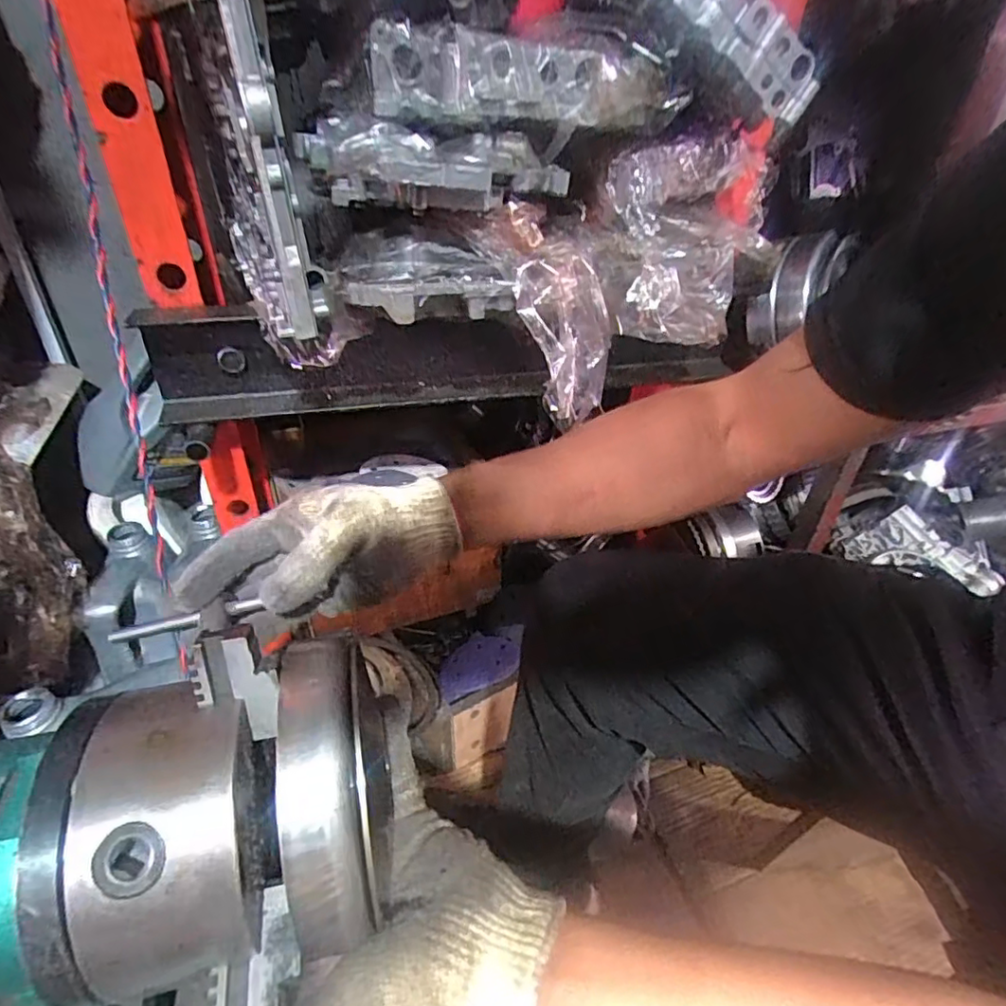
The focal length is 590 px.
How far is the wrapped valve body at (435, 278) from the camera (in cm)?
47.6
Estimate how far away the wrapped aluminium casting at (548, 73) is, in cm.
45.7
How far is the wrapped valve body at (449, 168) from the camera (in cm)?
45.3
